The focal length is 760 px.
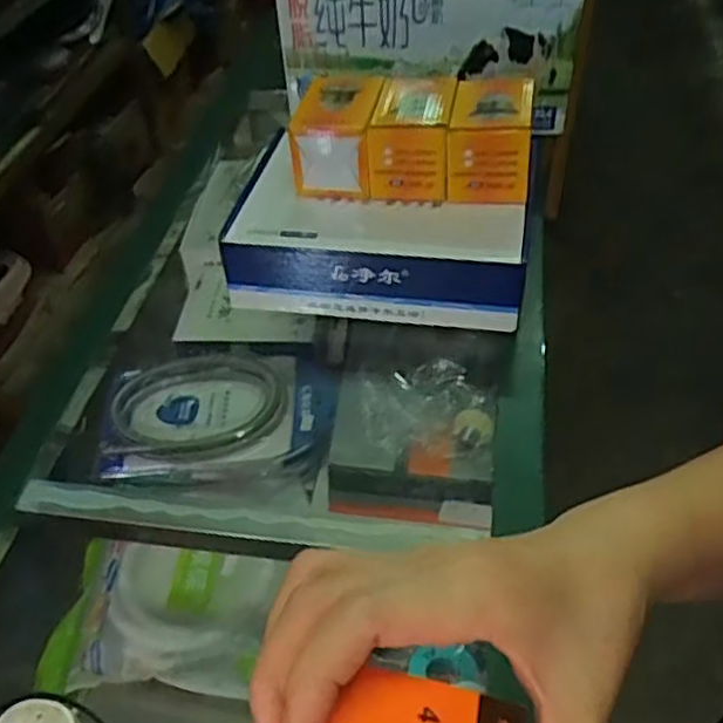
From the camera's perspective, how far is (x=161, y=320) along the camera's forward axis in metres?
1.785

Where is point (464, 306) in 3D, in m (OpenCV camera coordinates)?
(0.093, -0.049, 0.690)

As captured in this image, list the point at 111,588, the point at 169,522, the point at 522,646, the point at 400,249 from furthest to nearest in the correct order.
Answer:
the point at 111,588 > the point at 400,249 > the point at 169,522 > the point at 522,646

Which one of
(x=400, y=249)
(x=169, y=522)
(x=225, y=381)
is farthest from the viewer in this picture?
(x=225, y=381)

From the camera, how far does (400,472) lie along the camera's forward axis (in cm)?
73.8

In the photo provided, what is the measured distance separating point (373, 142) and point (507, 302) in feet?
0.651

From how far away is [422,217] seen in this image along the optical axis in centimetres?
73.4

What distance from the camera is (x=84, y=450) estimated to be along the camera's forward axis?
79.0cm

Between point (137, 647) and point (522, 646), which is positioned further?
point (137, 647)

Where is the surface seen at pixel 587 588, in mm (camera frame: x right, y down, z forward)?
(74, 74, 244)

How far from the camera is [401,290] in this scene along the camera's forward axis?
0.696m

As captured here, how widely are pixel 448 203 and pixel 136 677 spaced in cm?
54.1

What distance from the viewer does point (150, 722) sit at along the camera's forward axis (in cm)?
72.3

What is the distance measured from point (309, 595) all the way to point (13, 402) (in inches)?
67.13

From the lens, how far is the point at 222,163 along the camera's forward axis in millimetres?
1221

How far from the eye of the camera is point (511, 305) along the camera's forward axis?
67.9 cm

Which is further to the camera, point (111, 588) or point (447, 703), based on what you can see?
point (111, 588)

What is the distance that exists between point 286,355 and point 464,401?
9.16 inches

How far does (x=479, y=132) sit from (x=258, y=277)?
24.1 cm

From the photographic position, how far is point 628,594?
24.8cm

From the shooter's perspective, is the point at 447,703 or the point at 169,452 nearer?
the point at 447,703

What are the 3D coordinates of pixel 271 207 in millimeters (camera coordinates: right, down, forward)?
(-85, -144, 721)

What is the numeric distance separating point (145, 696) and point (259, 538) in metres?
0.285
